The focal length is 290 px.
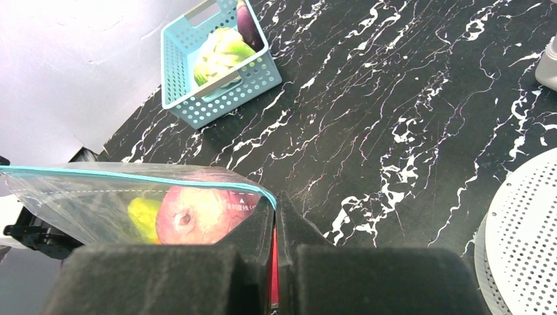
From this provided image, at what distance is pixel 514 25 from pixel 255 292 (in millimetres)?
511

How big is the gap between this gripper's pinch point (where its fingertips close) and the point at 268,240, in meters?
0.06

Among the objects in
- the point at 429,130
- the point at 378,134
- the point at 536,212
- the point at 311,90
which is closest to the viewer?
the point at 536,212

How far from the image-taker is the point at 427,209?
1.040 ft

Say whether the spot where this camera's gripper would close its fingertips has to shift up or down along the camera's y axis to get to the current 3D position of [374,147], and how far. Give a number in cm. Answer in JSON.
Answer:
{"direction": "up", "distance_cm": 3.6}

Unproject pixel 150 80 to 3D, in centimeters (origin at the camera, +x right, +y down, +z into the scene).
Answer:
(-32.9, -20.4, 72.2)

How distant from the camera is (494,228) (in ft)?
0.74

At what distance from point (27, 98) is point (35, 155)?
5.15 inches

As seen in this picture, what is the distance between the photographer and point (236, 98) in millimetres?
512

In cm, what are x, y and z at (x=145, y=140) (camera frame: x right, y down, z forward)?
(-28.7, -4.4, 61.1)

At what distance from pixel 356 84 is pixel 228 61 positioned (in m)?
0.23

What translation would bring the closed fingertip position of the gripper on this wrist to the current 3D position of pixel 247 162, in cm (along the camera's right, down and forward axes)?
(-4.9, -1.6, 31.1)

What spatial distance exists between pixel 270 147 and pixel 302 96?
107 millimetres

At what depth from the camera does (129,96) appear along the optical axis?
2.320 feet

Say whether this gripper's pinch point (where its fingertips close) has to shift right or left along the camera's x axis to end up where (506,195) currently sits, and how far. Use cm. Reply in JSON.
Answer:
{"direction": "right", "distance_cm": 19.1}

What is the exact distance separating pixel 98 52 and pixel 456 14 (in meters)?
0.70

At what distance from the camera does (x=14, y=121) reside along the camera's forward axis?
22.89 inches

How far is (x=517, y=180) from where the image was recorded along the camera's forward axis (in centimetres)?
23.7

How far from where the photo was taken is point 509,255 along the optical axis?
21.5 cm

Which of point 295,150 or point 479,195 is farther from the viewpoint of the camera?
point 295,150

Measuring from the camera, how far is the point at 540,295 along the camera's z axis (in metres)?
0.20

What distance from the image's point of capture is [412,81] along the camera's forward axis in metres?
0.41

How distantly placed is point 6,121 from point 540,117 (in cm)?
88.5

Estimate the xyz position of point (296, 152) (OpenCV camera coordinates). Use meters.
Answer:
(0.026, -0.012, 0.429)

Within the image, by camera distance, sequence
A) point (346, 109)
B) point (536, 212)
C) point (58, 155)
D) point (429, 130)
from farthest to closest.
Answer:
point (58, 155) > point (346, 109) > point (429, 130) > point (536, 212)

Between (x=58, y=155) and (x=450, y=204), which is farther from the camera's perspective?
(x=58, y=155)
